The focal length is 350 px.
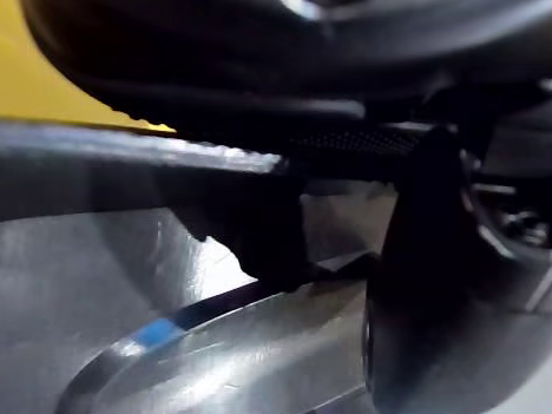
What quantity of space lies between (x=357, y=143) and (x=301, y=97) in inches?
0.79

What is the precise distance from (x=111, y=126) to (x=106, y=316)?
0.041 m

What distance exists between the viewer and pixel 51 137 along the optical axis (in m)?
0.062

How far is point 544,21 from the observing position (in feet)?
0.132

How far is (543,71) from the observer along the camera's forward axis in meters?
0.045

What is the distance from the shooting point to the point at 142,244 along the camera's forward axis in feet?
0.255

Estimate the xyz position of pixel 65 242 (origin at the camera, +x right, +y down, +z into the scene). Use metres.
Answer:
(-0.039, 0.007, 0.071)

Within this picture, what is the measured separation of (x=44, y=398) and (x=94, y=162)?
0.057 meters

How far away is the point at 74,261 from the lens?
7.3 cm

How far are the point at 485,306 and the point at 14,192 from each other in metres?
0.078

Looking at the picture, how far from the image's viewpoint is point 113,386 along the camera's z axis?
8.8 cm

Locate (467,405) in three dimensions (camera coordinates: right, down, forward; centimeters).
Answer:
(4.1, 4.2, 6.7)

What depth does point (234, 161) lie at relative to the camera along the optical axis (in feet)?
0.246

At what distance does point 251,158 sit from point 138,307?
0.043 metres

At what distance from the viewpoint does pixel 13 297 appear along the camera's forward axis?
0.070 meters

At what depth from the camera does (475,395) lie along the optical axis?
0.065 m

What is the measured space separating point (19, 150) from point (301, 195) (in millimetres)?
53

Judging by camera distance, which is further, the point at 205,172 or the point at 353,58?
the point at 205,172

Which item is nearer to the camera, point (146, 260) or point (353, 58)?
point (353, 58)

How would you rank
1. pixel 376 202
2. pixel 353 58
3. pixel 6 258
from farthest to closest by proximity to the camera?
pixel 376 202 → pixel 6 258 → pixel 353 58

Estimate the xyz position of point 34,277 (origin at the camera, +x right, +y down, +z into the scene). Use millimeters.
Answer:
(-45, 14, 71)

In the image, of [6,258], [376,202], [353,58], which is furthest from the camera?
[376,202]
